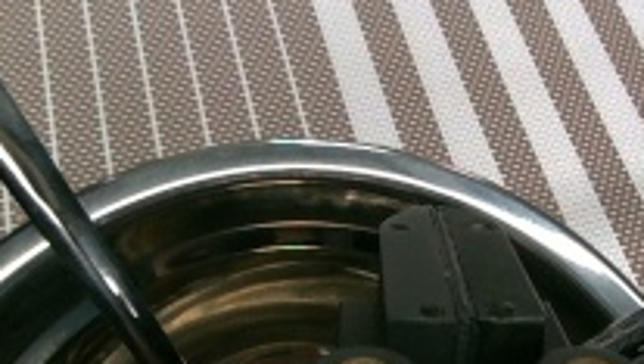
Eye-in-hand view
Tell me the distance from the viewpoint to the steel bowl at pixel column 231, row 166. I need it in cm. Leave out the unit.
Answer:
11.8
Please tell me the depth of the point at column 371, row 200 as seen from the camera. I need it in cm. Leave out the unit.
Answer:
11.8
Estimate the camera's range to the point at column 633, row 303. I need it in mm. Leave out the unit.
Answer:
90
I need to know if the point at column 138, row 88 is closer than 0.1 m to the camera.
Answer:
nope
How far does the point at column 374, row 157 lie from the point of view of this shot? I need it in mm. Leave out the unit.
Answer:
118
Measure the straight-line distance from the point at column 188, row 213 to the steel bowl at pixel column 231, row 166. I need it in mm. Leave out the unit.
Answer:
11
